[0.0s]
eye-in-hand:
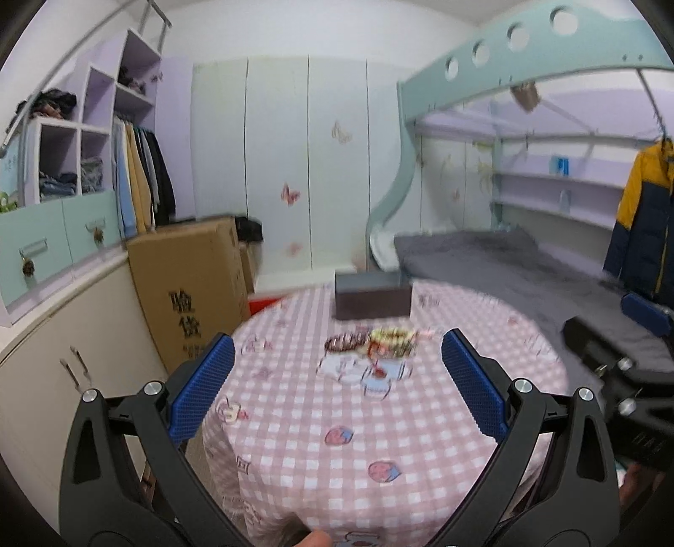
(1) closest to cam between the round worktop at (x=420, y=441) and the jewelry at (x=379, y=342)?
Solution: The round worktop
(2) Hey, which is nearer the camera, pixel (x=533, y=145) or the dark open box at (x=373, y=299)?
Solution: The dark open box at (x=373, y=299)
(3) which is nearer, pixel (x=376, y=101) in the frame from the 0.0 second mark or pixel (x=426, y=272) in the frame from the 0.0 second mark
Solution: Pixel (x=426, y=272) in the frame from the 0.0 second mark
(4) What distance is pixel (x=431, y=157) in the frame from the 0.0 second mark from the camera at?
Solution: Approx. 1.67 metres
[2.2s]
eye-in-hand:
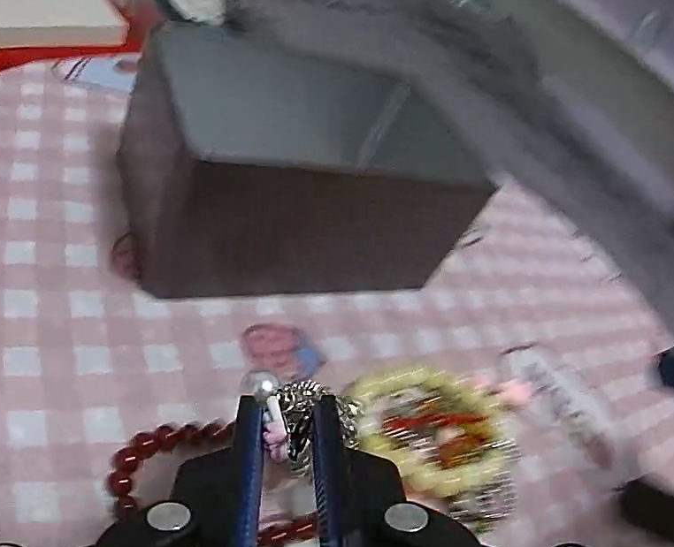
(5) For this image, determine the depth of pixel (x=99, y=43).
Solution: Approx. 0.98 metres
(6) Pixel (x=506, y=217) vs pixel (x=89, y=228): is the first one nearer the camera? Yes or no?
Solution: No
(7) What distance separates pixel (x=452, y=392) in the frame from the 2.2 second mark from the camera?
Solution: Approx. 0.21 metres
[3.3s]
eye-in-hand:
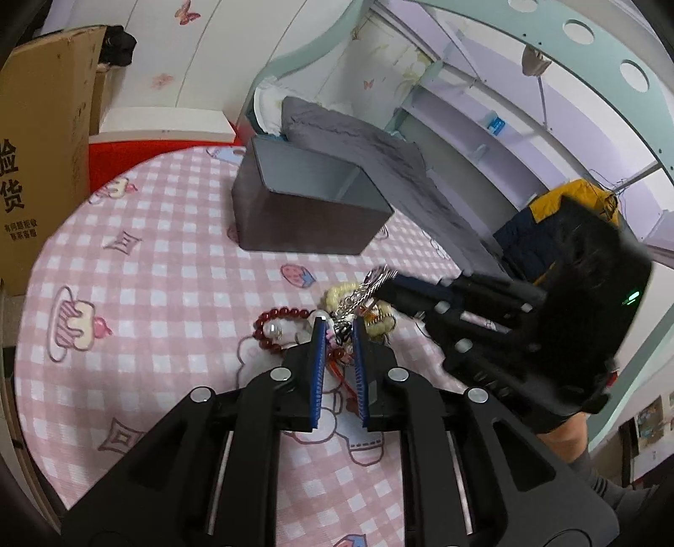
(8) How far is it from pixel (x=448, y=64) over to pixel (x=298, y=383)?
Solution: Approx. 2.17 metres
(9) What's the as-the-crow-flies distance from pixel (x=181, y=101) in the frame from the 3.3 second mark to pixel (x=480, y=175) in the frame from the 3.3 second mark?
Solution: Approx. 1.78 metres
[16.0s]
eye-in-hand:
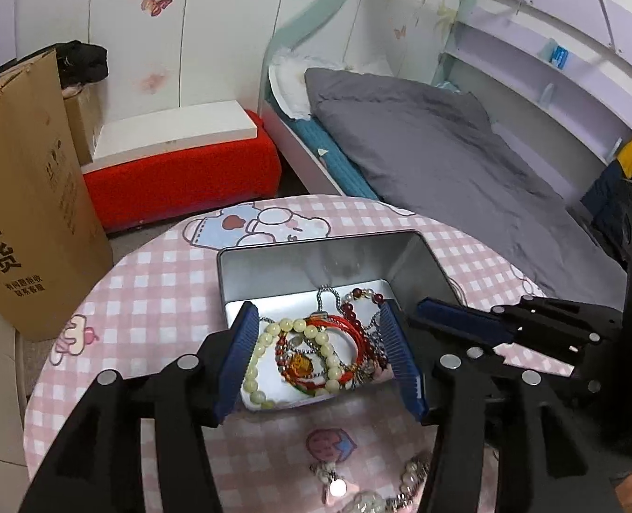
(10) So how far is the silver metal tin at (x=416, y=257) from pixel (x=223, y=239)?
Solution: Approx. 0.16 metres
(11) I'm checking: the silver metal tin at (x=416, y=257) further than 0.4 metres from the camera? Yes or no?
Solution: No
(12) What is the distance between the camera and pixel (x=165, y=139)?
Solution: Approx. 0.85 metres
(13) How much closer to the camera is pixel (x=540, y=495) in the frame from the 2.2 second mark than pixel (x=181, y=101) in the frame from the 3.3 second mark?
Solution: 0.73 metres
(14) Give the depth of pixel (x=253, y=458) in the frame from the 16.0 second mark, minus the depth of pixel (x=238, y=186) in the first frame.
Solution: -1.33 metres
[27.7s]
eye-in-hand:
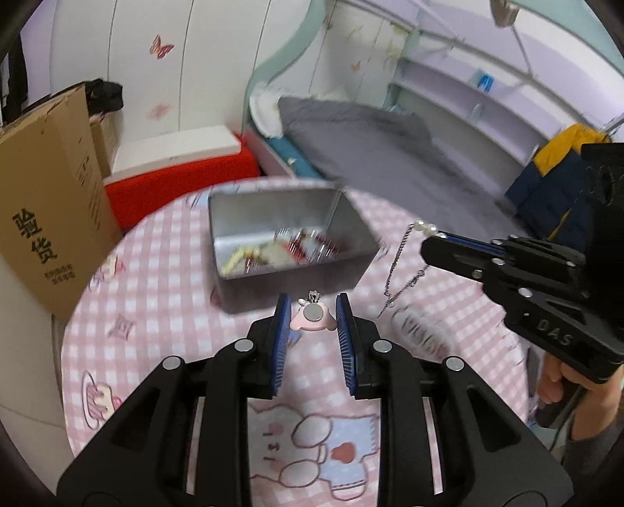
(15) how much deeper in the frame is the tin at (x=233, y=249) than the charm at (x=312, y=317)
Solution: Approx. 0.13 metres
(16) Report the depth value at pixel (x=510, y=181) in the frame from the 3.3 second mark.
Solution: Approx. 1.29 metres
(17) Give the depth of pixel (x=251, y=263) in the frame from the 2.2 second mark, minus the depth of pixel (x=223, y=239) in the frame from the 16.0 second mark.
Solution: -0.05 metres
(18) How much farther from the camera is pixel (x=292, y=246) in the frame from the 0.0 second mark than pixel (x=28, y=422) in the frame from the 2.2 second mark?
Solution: 1.51 metres
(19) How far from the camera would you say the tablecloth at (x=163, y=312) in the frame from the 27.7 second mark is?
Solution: Approx. 0.18 metres
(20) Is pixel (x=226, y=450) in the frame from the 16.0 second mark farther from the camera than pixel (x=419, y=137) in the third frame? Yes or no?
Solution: No
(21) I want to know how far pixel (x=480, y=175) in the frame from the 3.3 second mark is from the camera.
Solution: Approx. 1.45 metres
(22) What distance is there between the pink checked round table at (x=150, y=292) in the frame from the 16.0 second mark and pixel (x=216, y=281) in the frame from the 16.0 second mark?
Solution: Approx. 0.06 metres
